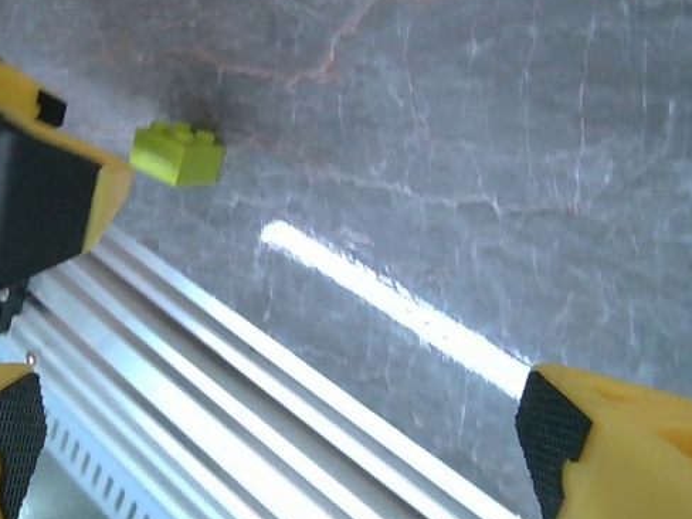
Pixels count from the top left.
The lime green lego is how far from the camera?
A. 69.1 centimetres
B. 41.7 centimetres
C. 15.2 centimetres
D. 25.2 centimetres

D

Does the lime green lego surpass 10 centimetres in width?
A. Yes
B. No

B

